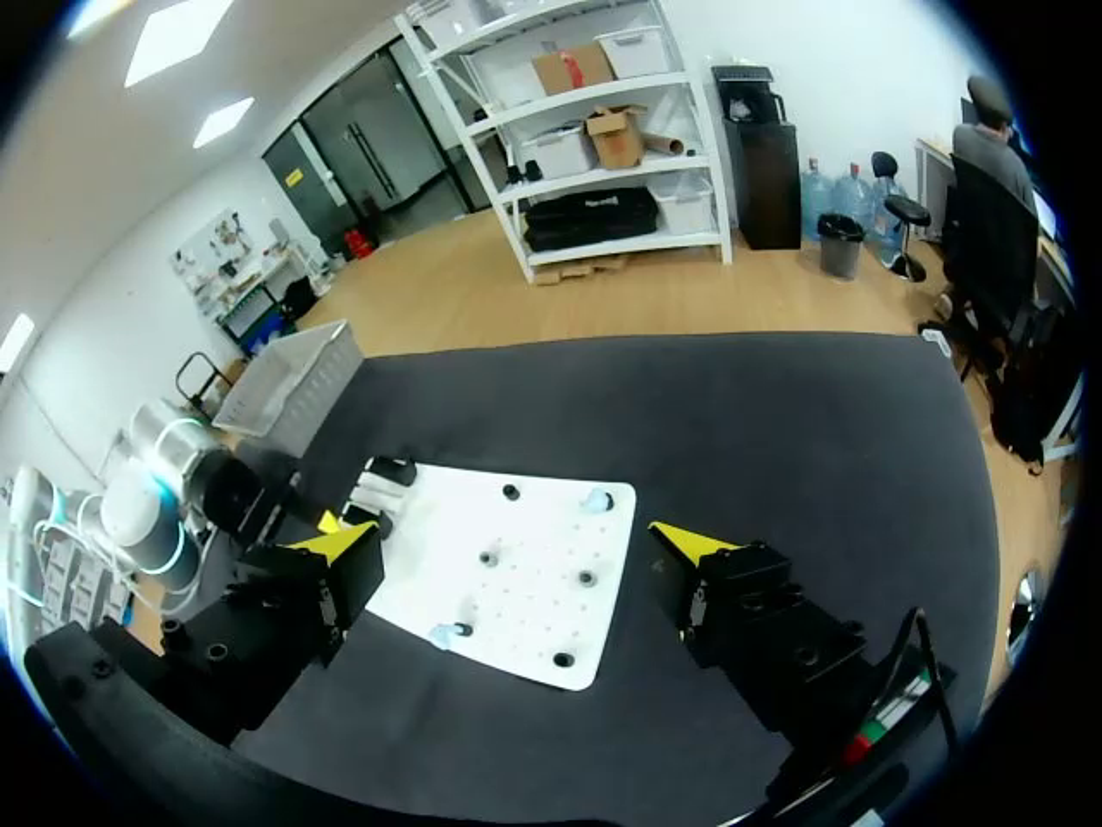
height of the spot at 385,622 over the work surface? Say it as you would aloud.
zero centimetres
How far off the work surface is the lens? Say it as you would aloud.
twenty-six centimetres
